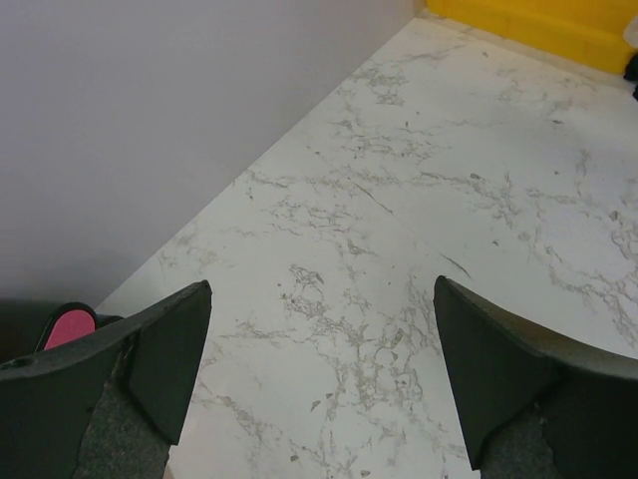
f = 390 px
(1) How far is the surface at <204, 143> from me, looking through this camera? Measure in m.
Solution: 0.616 metres, roughly.
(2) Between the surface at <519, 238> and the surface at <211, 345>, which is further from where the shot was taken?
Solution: The surface at <211, 345>.
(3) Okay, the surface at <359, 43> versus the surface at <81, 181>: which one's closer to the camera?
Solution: The surface at <81, 181> is closer.
